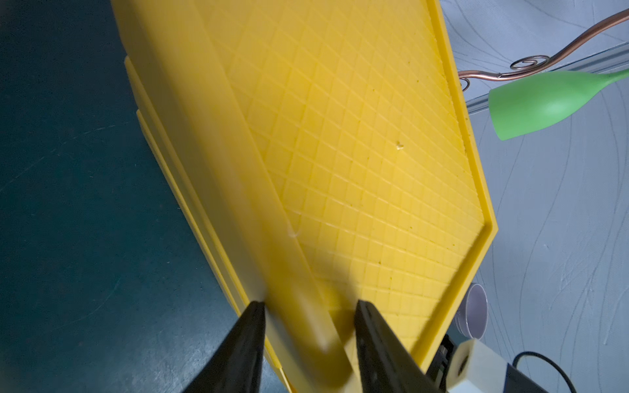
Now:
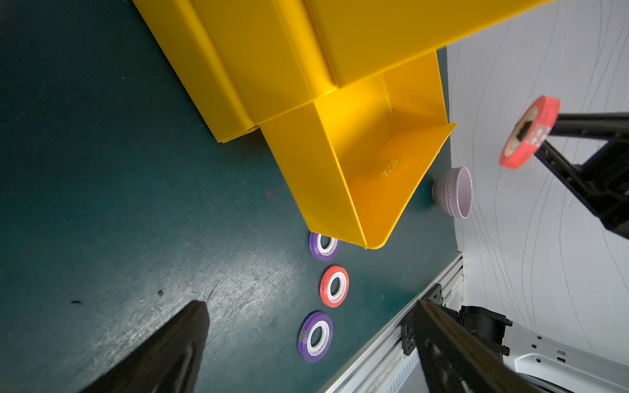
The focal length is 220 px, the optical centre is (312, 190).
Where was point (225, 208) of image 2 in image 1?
hidden
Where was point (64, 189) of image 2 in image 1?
[121, 354]
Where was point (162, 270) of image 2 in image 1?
out of view
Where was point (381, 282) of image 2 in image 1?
out of view
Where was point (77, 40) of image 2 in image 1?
[150, 248]
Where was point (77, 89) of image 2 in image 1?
[143, 281]
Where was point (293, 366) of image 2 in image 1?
out of view
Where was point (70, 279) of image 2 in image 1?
out of view
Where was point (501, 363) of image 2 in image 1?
on the gripper
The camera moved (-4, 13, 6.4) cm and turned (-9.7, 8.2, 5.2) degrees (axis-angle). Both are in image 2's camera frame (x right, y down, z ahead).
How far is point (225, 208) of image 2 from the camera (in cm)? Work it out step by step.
Match in image 1: hidden, so can't triangulate
Depth ≈ 21.2 cm
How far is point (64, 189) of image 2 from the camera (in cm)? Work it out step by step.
Match in image 1: (121, 354)
Lens distortion: small, but non-square pixels can throw off triangulation
Depth ≈ 14.3 cm
